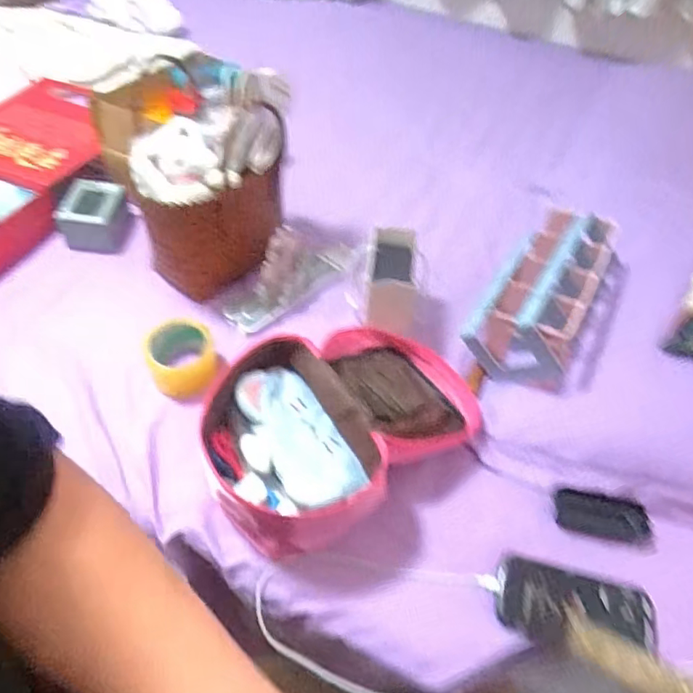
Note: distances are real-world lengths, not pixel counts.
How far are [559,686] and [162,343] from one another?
0.632m

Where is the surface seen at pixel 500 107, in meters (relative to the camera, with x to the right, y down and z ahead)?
(0.385, -0.600, 1.309)

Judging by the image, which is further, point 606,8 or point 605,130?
point 606,8

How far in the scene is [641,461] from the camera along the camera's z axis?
0.663 m

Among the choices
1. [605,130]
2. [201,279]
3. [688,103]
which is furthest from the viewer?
[605,130]

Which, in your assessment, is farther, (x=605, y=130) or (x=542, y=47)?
(x=542, y=47)

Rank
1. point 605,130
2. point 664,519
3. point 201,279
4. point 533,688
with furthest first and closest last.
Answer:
1. point 605,130
2. point 201,279
3. point 664,519
4. point 533,688

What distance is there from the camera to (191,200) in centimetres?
76.7

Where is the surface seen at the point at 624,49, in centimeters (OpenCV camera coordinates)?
(71.4, -76.3, 134.3)

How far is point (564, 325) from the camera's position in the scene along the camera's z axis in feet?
2.208

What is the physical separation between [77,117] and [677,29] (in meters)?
1.425

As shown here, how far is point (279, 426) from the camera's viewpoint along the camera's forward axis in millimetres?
663

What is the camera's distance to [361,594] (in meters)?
0.603

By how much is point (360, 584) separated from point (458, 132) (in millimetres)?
1039

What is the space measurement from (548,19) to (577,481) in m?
1.327

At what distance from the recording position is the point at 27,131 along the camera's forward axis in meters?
1.051

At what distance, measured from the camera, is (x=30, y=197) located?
0.912 metres

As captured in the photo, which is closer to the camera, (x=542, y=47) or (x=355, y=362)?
(x=355, y=362)

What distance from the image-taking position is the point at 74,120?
3.626ft

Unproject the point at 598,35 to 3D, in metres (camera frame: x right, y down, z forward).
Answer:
(0.647, -0.797, 1.338)

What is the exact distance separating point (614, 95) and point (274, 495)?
120.3cm

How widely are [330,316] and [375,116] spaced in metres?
0.571

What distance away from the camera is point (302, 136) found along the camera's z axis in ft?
3.659
